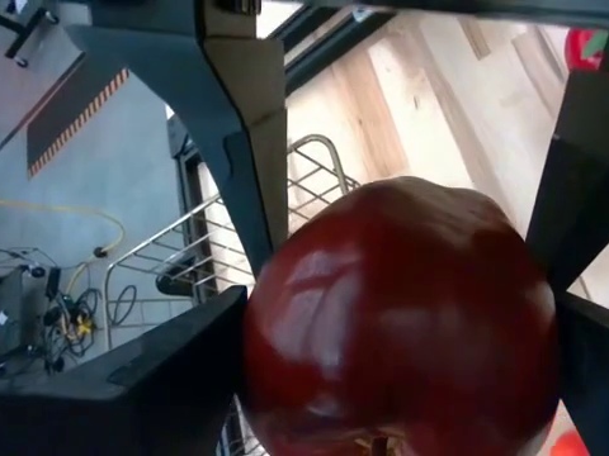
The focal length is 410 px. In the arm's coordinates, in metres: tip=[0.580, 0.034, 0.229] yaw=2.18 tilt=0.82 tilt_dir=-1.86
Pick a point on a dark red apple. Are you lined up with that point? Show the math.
Dark red apple: pixel (399, 316)
Spot straight below the gripper: (394, 303)
Error right in the picture: about 0.019 m
Error up in the picture: about -0.006 m
Picture right, in the arm's axes = (cos(yaw), sin(yaw)) = (cos(2.18), sin(2.18)) = (-0.572, 0.820)
Picture up, in the arm's axes = (-sin(yaw), cos(yaw)) = (-0.820, -0.572)
Move = error right * picture right + error up * picture up = 0.019 * (-0.572, 0.820) + (-0.006) * (-0.820, -0.572) = (-0.006, 0.019) m
Target = tip + move = (0.580, 0.034) + (-0.006, 0.019) = (0.574, 0.053) m
Length of the move = sqrt((-0.006)^2 + 0.019^2) = 0.01992 m
Lined up (within 0.02 m)? 0.01992 < 0.02, so yes
